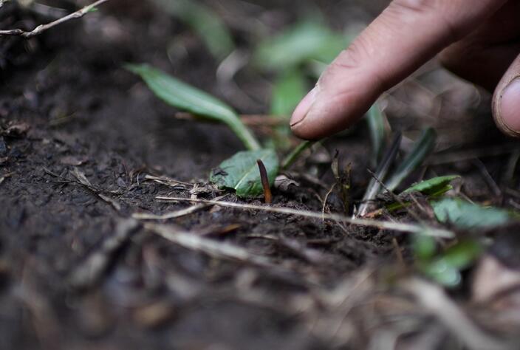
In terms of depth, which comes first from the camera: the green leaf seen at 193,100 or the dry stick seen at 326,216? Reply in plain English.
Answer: Between the green leaf seen at 193,100 and the dry stick seen at 326,216, the one more in the foreground is the dry stick.
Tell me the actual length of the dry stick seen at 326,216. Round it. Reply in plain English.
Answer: The span of the dry stick seen at 326,216 along its longest direction is 8 centimeters.
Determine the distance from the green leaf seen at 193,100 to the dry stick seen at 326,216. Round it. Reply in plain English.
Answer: The green leaf seen at 193,100 and the dry stick seen at 326,216 are 8 centimeters apart.
